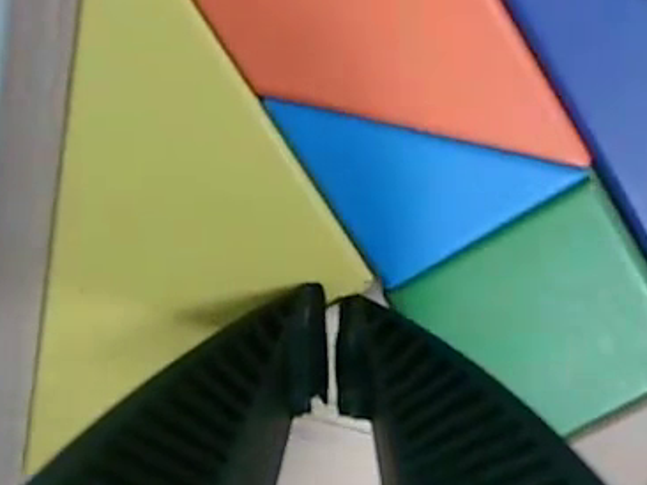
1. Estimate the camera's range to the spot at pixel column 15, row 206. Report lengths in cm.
12.7
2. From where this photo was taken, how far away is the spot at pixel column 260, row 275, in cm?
12.9
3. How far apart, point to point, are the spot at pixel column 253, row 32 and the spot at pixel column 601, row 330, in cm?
7.0
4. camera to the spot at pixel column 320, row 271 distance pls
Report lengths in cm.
12.8
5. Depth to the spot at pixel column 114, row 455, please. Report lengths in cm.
9.5
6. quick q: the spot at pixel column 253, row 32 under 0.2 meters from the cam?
yes
